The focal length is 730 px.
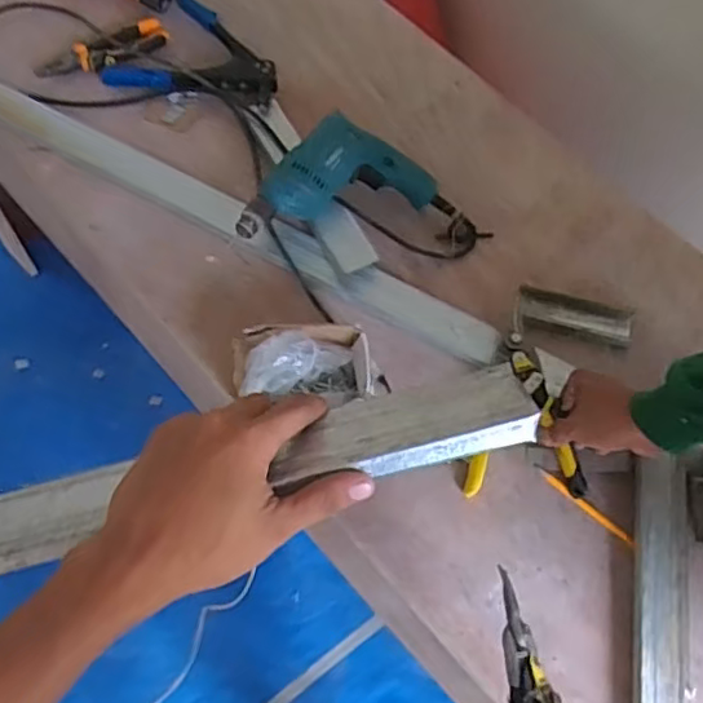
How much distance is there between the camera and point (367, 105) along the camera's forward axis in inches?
42.45

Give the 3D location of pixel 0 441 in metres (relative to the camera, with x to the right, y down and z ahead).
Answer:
(-0.787, 0.201, 1.636)

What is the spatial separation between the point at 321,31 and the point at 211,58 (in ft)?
0.60

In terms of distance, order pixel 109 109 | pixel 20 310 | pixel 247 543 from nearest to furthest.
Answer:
pixel 247 543 < pixel 109 109 < pixel 20 310

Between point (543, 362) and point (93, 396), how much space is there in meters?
1.11

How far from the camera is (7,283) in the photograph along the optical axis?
1.71 metres

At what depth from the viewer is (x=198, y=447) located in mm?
392

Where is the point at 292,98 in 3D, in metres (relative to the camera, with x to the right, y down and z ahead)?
(-0.086, -0.370, 1.068)

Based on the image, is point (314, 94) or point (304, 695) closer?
point (314, 94)

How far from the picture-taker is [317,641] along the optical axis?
1.43 m

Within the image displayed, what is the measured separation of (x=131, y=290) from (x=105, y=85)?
0.31 m

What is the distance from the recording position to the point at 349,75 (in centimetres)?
109.8

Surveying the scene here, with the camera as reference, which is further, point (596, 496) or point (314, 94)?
point (314, 94)

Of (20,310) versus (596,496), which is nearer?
(596,496)

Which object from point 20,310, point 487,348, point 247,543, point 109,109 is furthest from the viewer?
point 20,310

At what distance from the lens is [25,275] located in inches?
67.89

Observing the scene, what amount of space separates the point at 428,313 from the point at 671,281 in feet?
1.10

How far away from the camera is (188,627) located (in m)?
1.33

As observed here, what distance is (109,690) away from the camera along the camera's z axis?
129.3 cm

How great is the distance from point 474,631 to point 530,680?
184mm

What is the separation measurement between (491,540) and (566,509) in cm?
9.3

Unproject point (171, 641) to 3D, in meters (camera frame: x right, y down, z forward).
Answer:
(-0.326, 0.525, 1.319)

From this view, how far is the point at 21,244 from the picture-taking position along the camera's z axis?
1659mm
